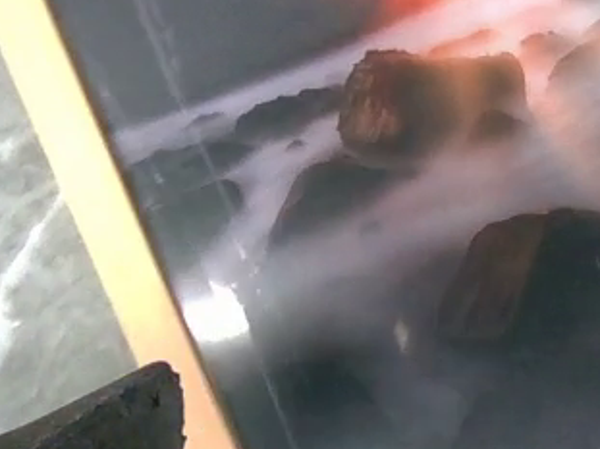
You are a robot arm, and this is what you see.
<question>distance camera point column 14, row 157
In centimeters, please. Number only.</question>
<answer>34.8</answer>
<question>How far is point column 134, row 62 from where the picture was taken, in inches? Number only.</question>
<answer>13.3</answer>
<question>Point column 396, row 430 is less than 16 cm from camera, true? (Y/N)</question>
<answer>N.</answer>
